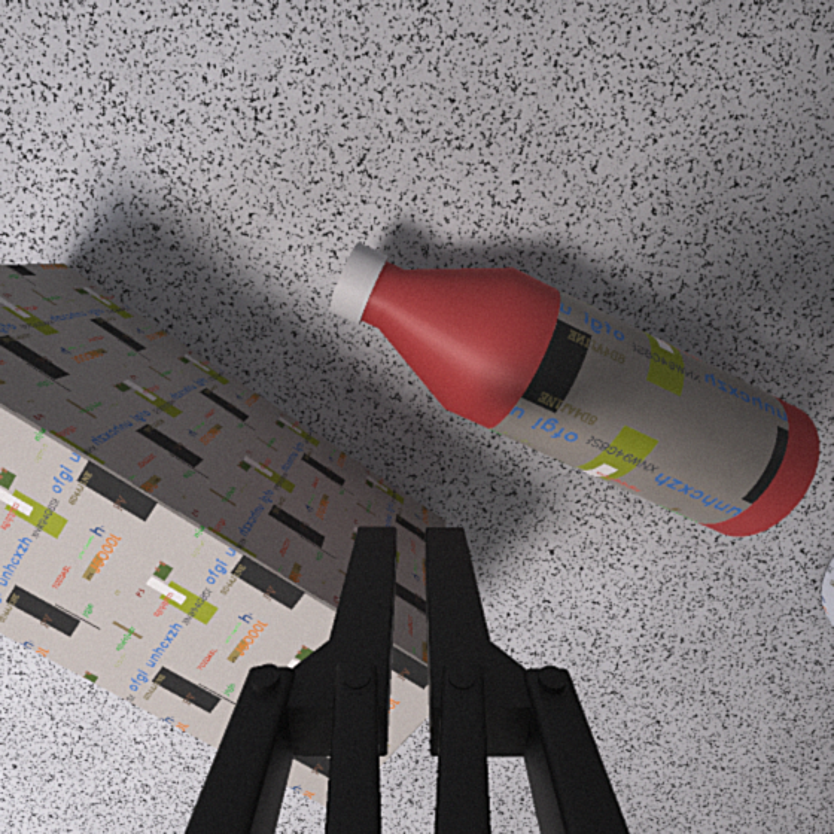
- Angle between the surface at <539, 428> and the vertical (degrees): 55
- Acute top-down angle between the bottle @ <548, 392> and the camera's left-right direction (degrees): 25
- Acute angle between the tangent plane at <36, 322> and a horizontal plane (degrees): 90
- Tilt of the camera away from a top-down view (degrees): 17
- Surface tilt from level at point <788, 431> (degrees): 43
